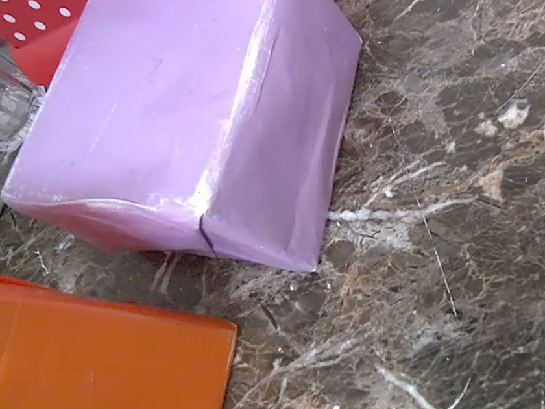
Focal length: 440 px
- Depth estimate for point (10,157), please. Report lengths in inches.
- That's 17.1 in.
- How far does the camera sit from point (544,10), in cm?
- It's roughly 20.1 cm from the lens.
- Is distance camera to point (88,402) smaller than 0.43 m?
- yes
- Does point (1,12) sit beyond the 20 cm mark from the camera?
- yes
